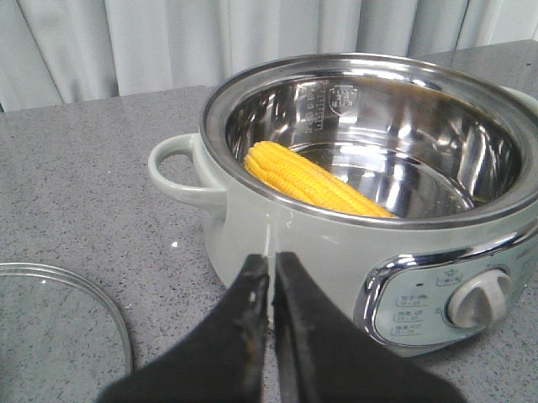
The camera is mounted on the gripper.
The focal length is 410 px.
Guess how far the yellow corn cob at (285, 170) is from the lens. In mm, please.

322

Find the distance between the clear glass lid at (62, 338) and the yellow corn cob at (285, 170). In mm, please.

206

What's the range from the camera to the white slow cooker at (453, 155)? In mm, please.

357

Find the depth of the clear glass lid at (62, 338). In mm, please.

308

